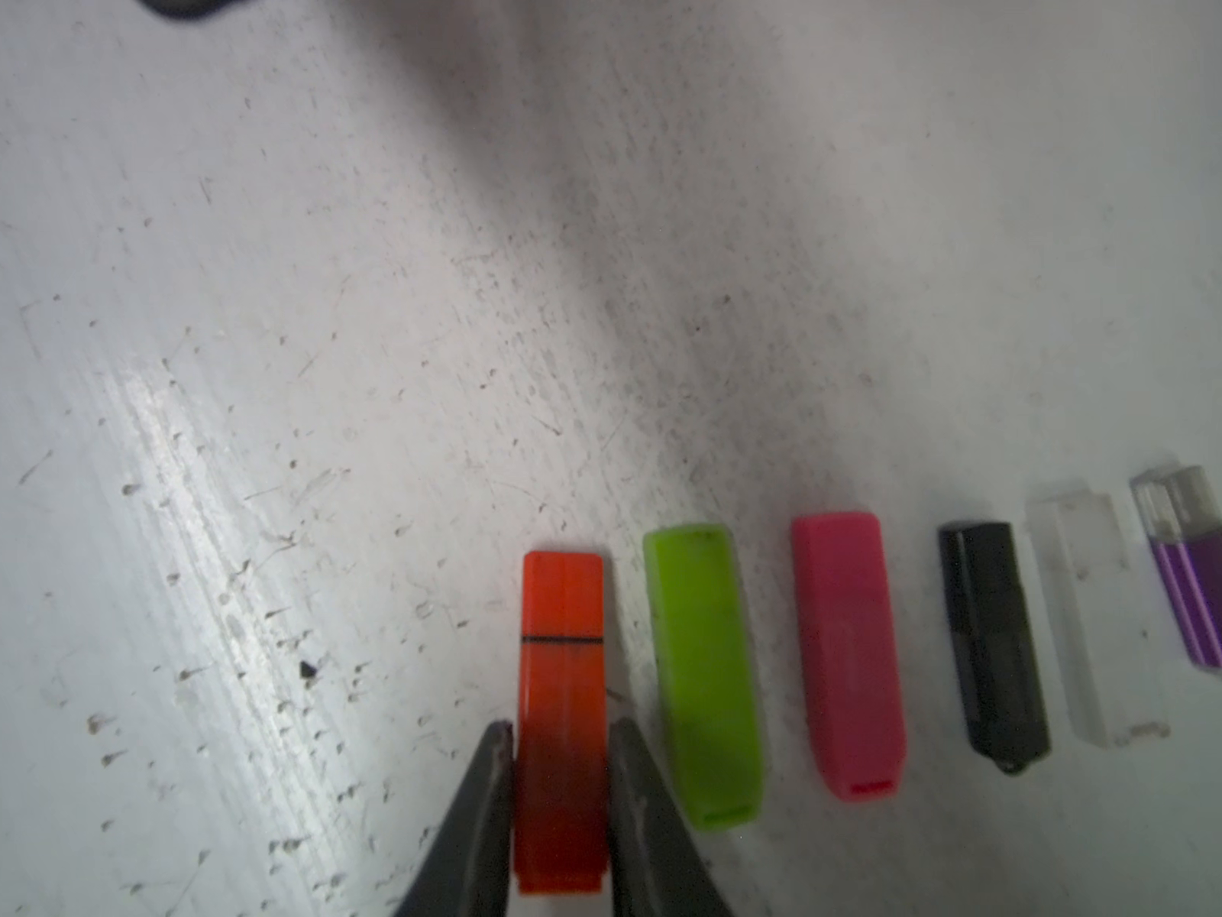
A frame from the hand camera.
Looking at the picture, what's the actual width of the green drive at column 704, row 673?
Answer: 0.8 in
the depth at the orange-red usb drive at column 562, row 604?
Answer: 4.1 in
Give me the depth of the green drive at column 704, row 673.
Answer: 4.3 in
